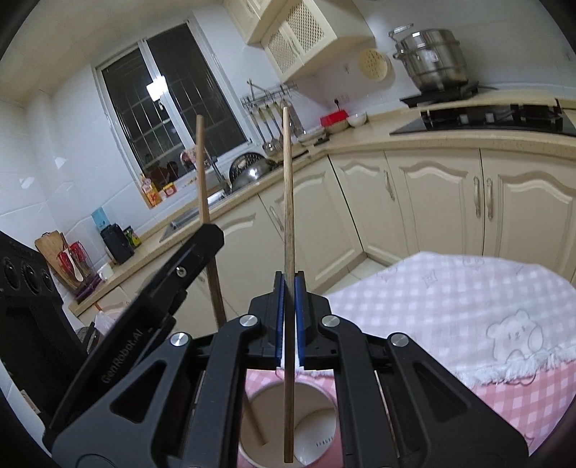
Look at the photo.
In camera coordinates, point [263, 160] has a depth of 118.3 centimetres.
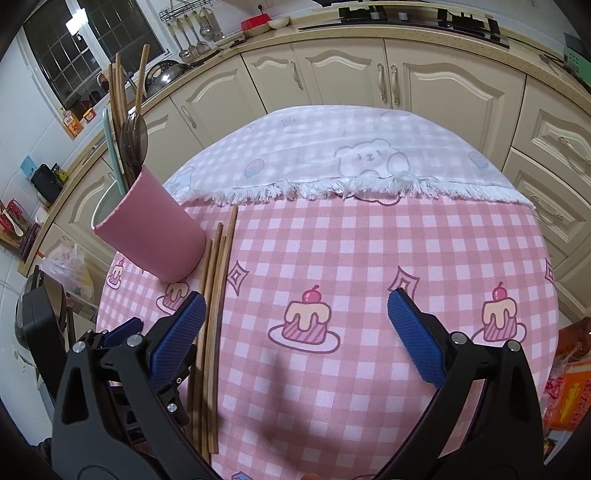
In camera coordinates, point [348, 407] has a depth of 11.5 centimetres.
